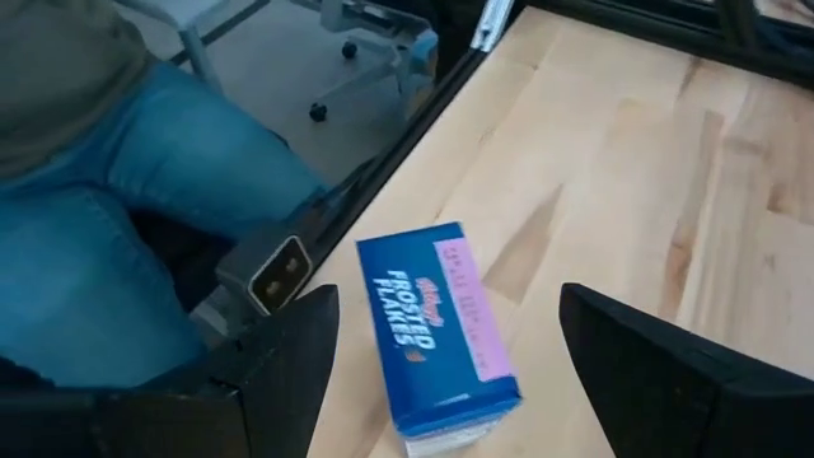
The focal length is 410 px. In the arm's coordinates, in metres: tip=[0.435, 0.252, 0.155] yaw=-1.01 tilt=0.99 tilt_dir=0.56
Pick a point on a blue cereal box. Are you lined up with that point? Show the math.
Blue cereal box: pixel (453, 392)
Where the gripper would land if lowered straight down: (446, 348)
Gap right in the picture ≈ 0.002 m
Gap up in the picture ≈ -0.014 m
Picture right, in the arm's axes = (cos(yaw), sin(yaw)) = (cos(-1.01), sin(-1.01)) = (0.532, -0.847)
Picture up, in the arm's axes = (-sin(yaw), cos(yaw)) = (0.847, 0.532)
Move = gap right × picture right + gap up × picture up = 0.002 × (0.532, -0.847) + (-0.014) × (0.847, 0.532) = (-0.011, -0.009) m
New position = tip + move = (0.435, 0.252) + (-0.011, -0.009) = (0.424, 0.243) m
Distance to move = √((-0.011)² + (-0.009)²) = 0.014 m
Lined up (within 0.02 m)? 0.014 < 0.02, so yes
